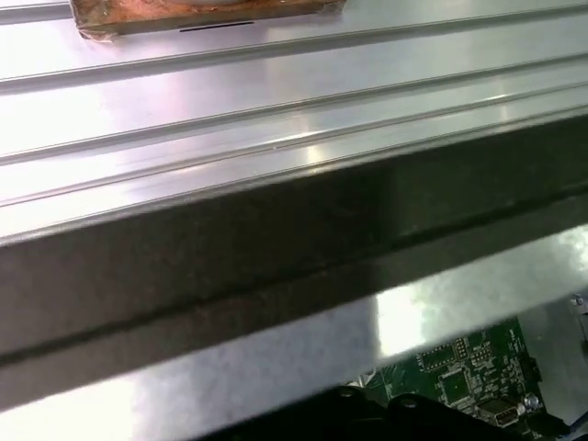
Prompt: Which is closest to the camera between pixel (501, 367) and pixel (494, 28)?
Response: Pixel (501, 367).

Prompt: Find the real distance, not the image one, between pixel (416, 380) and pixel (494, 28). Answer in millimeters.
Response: roughly 246 mm

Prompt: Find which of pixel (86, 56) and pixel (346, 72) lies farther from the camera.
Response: Pixel (346, 72) is deeper.

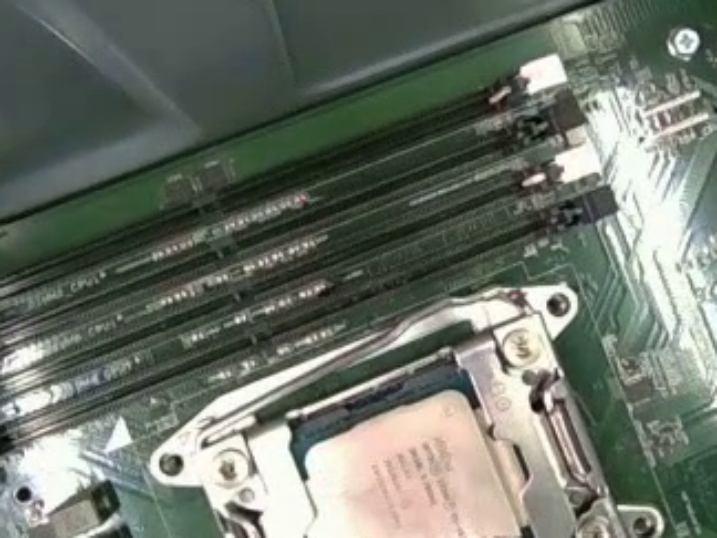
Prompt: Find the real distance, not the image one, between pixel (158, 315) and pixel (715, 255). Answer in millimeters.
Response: roughly 130 mm

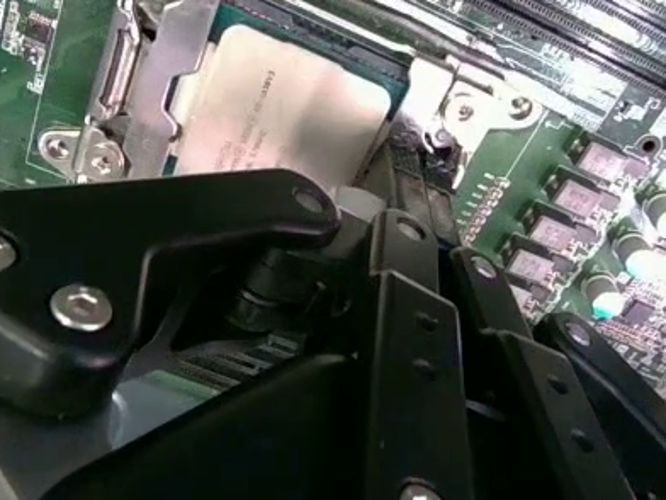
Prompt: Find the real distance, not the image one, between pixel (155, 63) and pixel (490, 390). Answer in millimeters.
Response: roughly 97 mm

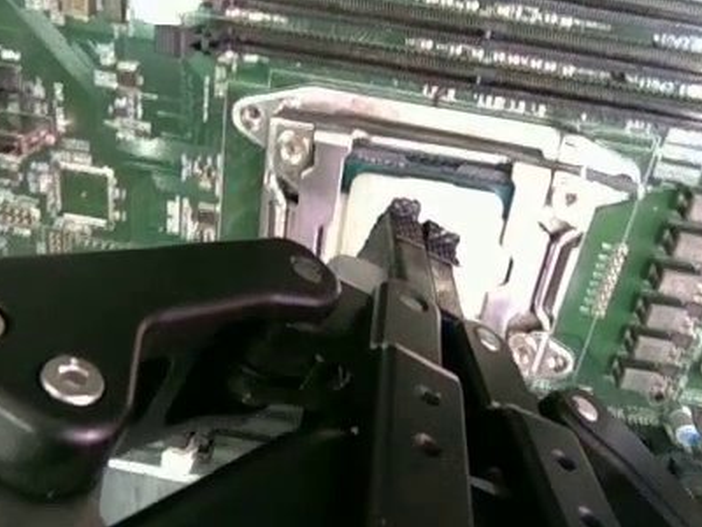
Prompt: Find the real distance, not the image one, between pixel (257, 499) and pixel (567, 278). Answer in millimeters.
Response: roughly 132 mm

